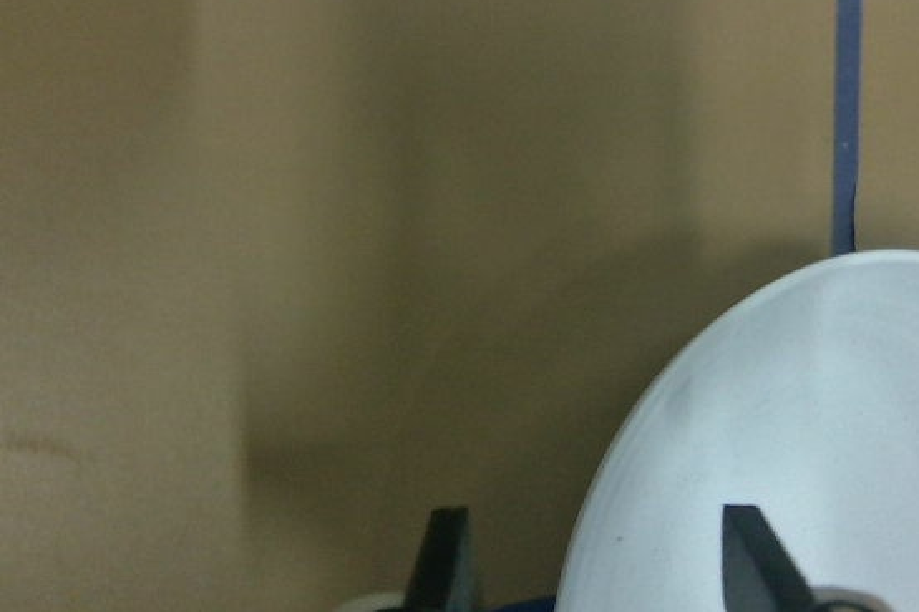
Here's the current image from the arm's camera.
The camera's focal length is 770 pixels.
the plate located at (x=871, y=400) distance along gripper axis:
8.1 centimetres
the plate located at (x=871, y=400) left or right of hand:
right
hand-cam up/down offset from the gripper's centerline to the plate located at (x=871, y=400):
up 0.9 centimetres
